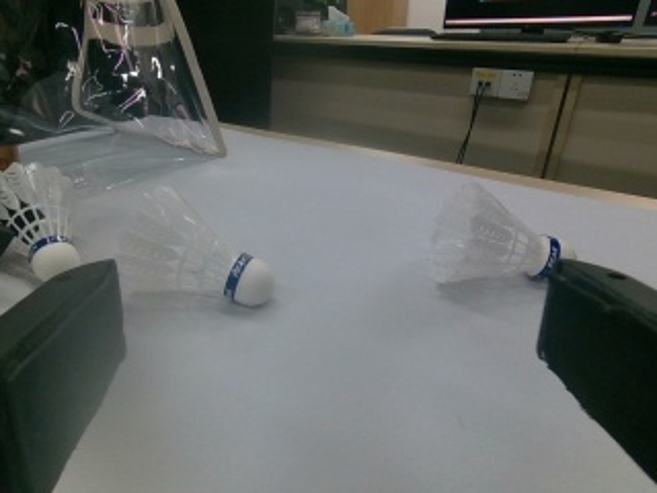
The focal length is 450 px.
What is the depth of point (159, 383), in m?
0.194
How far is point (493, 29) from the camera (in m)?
1.545
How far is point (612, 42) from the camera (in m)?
1.291
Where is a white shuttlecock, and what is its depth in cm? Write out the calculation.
Pixel: (23, 196)
Edge pixels: (17, 234), (71, 188)
Span in pixels = sqrt((71 - 17)^2 + (234 - 188)^2) = 71 px
Physical span ≈ 4.4 cm
Depth = focal length * physical span / span in pixels = 450 * 4.4 / 71 = 27.9 cm
